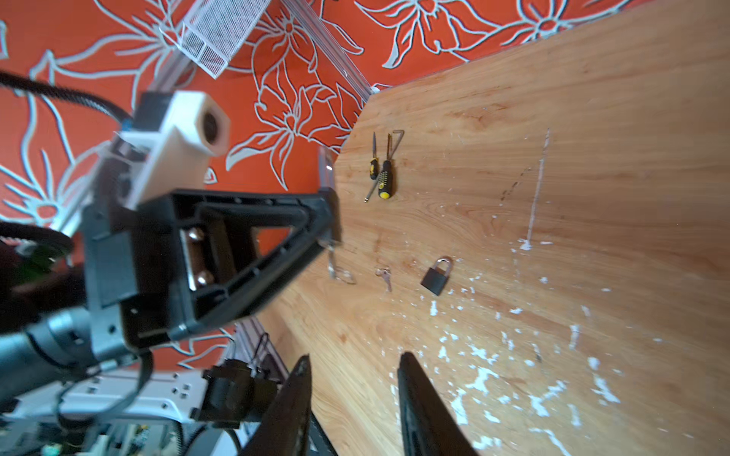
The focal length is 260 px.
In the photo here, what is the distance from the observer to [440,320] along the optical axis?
1.141 ft

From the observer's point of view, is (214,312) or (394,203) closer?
(214,312)

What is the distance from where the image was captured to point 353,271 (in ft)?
1.67

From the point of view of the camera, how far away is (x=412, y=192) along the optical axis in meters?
0.50

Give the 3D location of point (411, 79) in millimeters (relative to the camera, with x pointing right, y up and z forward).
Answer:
(154, 375, 725)

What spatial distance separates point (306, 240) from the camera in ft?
0.43

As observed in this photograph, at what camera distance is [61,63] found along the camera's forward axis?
472 millimetres

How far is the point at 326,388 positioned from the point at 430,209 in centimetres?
33.4

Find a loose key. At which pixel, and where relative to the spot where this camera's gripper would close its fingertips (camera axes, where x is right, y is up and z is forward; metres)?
[386,277], offset (0.052, -0.042, 0.352)

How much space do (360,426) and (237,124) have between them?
2.189 feet

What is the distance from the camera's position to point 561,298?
0.27m

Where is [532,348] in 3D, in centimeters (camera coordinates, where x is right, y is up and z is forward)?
(18.5, -12.6, 26.9)

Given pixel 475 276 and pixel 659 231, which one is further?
pixel 475 276

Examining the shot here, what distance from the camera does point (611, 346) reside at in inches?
9.15

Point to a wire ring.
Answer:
(341, 274)

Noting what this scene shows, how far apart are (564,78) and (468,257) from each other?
0.29 m

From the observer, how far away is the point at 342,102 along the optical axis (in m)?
0.83

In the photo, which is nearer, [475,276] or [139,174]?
[139,174]

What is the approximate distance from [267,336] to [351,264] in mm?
280
